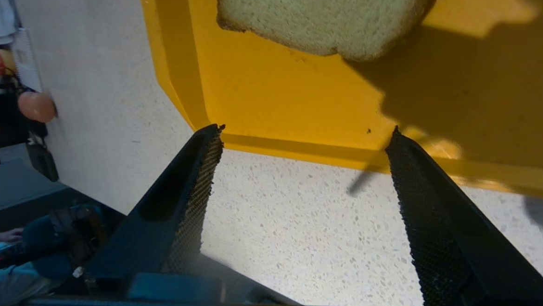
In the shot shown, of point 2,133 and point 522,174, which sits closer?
point 522,174

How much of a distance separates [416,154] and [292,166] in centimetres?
15.7

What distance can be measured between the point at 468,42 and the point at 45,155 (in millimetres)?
858

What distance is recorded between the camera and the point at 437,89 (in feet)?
0.580

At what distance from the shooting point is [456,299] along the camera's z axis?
2.88 inches

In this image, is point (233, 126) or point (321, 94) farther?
point (233, 126)

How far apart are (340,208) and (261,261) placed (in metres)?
0.125

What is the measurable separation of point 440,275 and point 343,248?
17.6cm

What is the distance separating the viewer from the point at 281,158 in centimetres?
26.9

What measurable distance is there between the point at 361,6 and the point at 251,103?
135 mm

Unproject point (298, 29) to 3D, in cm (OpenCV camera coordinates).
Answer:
(1.7, -7.6, 18.4)

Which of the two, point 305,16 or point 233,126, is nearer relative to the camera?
point 305,16

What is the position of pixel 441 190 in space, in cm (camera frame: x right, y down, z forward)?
(5.3, 1.2, 9.2)

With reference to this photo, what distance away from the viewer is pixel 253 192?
0.995 ft

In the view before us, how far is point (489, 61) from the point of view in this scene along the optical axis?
15.9 centimetres

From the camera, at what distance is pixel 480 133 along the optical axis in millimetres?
169

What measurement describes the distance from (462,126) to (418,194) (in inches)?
3.98

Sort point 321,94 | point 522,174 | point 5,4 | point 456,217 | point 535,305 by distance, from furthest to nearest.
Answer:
1. point 5,4
2. point 321,94
3. point 522,174
4. point 456,217
5. point 535,305

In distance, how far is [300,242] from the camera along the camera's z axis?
0.917ft

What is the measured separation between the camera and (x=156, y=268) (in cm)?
6.6

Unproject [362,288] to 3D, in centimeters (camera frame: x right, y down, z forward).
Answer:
(7.6, 11.3, 24.9)

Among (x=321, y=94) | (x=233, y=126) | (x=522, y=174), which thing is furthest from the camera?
(x=233, y=126)

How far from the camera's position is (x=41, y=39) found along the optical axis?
0.567m
